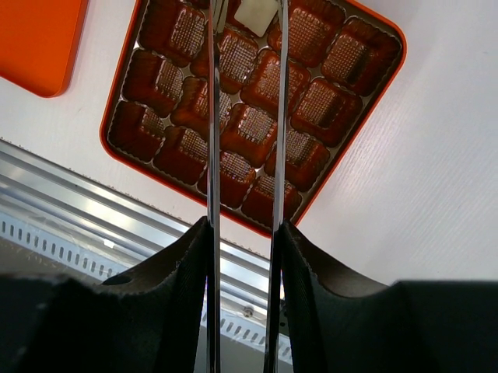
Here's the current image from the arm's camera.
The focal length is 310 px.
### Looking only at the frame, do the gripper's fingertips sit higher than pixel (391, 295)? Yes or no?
Yes.

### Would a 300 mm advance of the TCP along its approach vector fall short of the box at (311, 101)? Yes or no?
No.

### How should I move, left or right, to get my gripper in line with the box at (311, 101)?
right

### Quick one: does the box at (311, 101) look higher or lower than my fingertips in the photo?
Higher.

